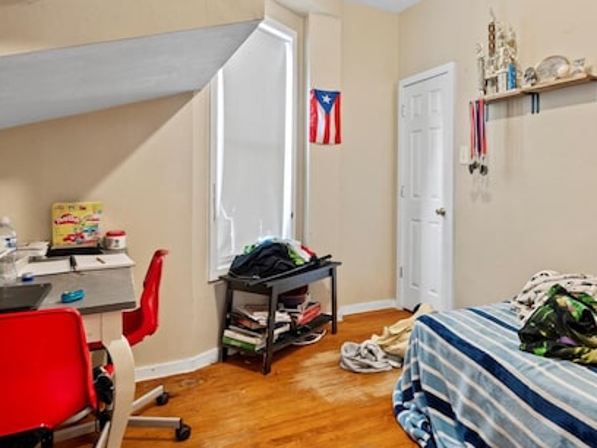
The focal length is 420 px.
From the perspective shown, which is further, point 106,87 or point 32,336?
point 106,87

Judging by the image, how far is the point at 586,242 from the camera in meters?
2.31

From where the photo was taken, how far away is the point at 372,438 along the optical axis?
2061 mm

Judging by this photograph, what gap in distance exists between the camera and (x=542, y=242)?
257cm

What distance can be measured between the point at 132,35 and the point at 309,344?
243 cm

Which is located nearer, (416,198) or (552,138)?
(552,138)

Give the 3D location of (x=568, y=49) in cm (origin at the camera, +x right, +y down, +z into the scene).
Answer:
(162, -105, 231)

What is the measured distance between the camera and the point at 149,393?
240cm

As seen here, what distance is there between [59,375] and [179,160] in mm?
1659

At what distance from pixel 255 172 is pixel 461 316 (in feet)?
6.01

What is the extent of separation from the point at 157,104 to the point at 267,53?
1045 millimetres

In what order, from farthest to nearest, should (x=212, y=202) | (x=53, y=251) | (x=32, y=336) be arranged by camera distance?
1. (x=212, y=202)
2. (x=53, y=251)
3. (x=32, y=336)

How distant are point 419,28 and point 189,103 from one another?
7.25 ft

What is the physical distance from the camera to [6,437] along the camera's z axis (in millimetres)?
1250

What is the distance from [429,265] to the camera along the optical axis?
3.62 m

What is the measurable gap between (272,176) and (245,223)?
0.47 meters

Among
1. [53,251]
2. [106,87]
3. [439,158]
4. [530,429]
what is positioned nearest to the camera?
[530,429]

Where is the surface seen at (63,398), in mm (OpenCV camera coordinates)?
(-642, 480, 1297)

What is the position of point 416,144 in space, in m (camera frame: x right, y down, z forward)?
(1.08, -0.73, 3.71)

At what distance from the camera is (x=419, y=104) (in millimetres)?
3636

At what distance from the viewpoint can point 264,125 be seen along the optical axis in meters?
3.31

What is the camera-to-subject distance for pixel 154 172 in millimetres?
2672

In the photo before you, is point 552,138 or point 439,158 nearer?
point 552,138
